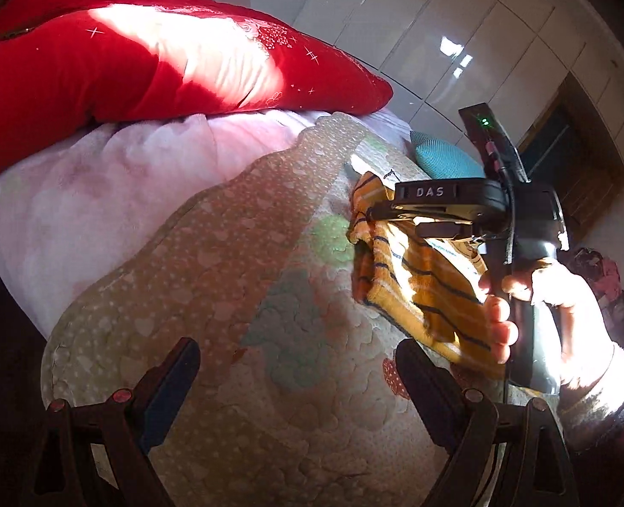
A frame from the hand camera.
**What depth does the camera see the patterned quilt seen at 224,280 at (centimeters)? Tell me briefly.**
The range from the camera to the patterned quilt seen at 224,280 is 16.8 cm.

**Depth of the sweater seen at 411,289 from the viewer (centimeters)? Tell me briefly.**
The camera sees the sweater seen at 411,289 at a depth of 24.4 cm.

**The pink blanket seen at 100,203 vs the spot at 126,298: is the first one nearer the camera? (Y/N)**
N

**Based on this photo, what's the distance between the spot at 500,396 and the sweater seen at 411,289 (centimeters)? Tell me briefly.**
The distance from the spot at 500,396 to the sweater seen at 411,289 is 21.8 cm.

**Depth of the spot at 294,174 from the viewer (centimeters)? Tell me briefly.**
Relative to the camera, the spot at 294,174 sits at a depth of 31.2 cm.

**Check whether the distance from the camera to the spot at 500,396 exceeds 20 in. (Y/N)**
N

